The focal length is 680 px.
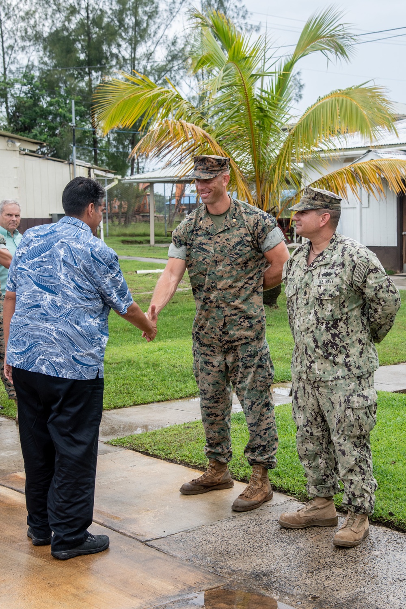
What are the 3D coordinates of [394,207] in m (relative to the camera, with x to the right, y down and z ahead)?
(5.37, -2.73, 19.02)

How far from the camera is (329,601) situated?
306 centimetres

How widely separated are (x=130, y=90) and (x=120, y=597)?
966 cm

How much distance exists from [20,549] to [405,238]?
55.2 ft

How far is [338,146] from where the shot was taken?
19.4 meters

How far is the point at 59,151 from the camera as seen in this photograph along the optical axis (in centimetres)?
3600

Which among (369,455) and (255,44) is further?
(255,44)

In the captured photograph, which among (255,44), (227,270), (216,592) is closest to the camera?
(216,592)

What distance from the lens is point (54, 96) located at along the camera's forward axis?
127 feet

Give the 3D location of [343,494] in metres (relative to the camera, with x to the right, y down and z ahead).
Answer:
(0.85, 1.15, 4.10)

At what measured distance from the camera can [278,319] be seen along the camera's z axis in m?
12.1

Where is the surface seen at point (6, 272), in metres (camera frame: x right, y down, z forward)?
(-1.93, -0.32, 6.64)

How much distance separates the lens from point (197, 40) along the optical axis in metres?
12.2

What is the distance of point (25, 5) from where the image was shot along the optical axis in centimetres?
4000

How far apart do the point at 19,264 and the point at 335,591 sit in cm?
227

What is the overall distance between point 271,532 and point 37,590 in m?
1.35

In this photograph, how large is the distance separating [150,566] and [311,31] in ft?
34.4

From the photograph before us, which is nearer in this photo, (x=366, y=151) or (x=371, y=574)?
(x=371, y=574)

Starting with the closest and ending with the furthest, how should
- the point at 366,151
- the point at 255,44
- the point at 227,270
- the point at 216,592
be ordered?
the point at 216,592
the point at 227,270
the point at 255,44
the point at 366,151

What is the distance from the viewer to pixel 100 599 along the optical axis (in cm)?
311

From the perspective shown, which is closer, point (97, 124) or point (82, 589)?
point (82, 589)

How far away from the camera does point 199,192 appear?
4289mm

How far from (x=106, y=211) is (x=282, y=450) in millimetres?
25835
